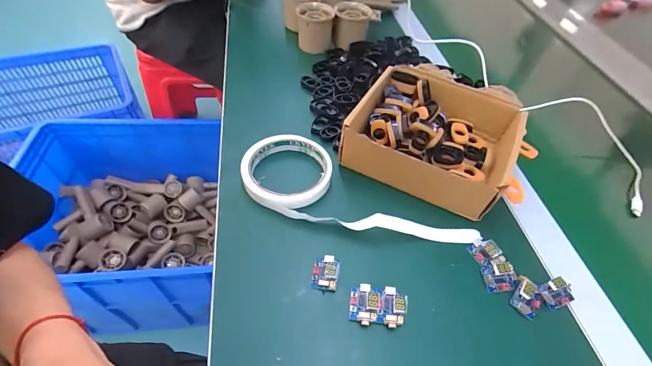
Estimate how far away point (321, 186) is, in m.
0.329
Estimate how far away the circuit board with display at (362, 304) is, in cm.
27.0
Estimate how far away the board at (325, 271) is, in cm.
28.6
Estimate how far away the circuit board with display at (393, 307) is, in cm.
27.0
